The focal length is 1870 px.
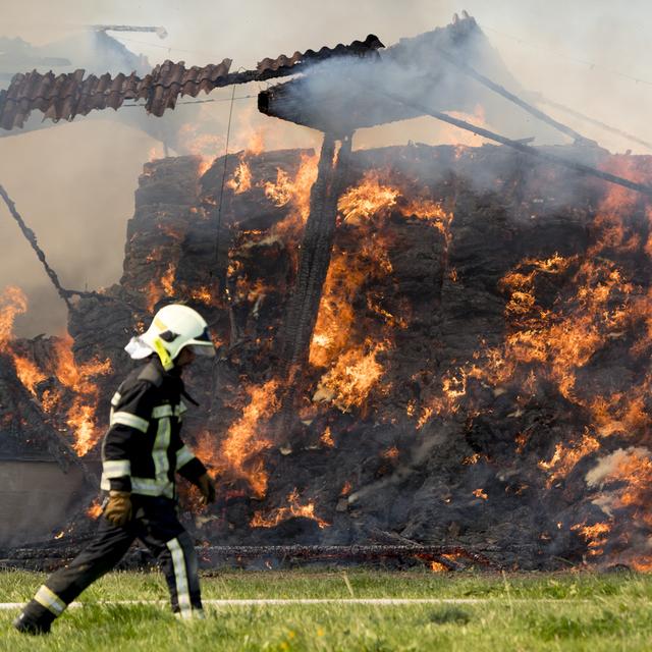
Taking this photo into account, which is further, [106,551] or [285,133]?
[285,133]

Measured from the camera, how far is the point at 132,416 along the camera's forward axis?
12984mm

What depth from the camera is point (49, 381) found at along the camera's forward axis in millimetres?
45625

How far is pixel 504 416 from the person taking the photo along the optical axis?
39.2m

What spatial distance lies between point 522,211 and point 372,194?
13.6 ft

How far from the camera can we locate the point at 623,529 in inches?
1316

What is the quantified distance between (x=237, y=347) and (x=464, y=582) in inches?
869

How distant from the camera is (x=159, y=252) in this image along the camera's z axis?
162 feet

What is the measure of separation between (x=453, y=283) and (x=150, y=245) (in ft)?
34.0

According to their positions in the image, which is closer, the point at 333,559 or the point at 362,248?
the point at 333,559

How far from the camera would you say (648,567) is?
3209 centimetres

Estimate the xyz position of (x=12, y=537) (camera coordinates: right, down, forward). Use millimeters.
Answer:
(-7029, 4743, 41906)

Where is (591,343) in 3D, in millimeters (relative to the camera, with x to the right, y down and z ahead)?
(5675, 381, 39937)

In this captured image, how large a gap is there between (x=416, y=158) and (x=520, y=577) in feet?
60.7

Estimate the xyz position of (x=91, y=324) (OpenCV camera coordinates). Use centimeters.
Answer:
(-602, -4, 4791)

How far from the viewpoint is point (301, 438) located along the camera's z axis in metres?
41.4

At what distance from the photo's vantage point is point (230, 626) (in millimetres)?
11602

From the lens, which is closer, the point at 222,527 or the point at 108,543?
the point at 108,543

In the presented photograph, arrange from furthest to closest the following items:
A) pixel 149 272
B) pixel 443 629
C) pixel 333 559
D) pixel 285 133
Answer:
pixel 285 133
pixel 149 272
pixel 333 559
pixel 443 629

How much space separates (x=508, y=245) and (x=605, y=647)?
33142 mm

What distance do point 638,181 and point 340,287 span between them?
294 inches

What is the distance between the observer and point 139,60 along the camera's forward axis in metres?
73.9

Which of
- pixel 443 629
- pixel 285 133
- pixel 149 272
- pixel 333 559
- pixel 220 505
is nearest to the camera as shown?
pixel 443 629
